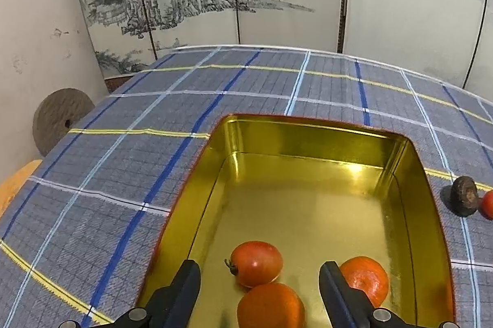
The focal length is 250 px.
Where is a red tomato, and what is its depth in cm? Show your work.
Pixel: (256, 261)
Opposite edges: (235, 276), (277, 249)
Apparent size = √((277 - 235)² + (276 - 249)²) = 50 px
Actual size ≈ 3.2 cm
Depth = focal length × actual size / apparent size = 250 × 3.2 / 50 = 16.0 cm
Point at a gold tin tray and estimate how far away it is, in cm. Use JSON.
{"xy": [323, 191], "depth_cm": 21.9}
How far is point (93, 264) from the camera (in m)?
0.180
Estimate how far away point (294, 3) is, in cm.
69.6
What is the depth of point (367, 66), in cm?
42.3
